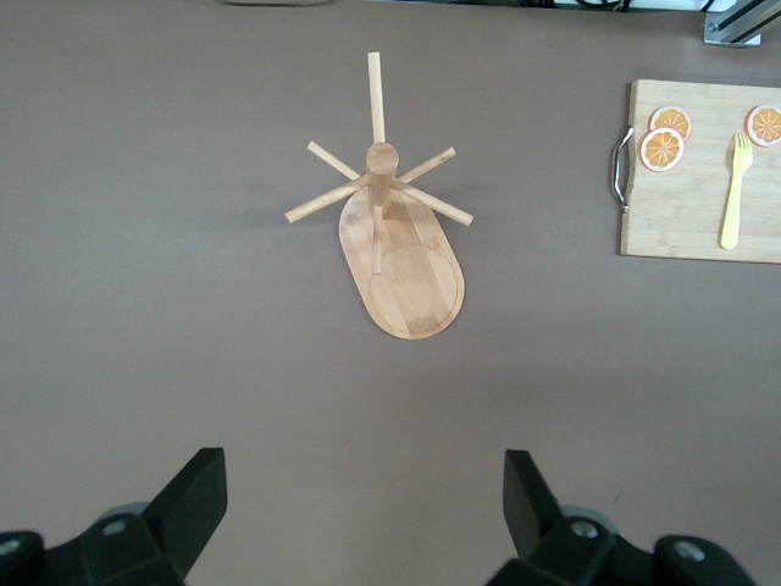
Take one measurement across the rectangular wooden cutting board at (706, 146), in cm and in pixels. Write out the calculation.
Physical size ≈ 23.6 cm
Edge pixels: (700, 258), (710, 85)
Size in pixels = √((710 − 700)² + (258 − 85)²) = 173 px
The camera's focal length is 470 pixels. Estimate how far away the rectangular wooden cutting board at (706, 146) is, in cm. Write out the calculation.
Depth = focal length × physical size / size in pixels = 470 × 23.6 / 173 = 64.1 cm
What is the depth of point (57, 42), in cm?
60.9
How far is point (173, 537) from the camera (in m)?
0.118
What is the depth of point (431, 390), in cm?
66.0
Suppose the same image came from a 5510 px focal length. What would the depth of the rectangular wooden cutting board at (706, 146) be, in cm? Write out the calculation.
Depth = focal length × physical size / size in pixels = 5510 × 23.6 / 173 = 751.7 cm
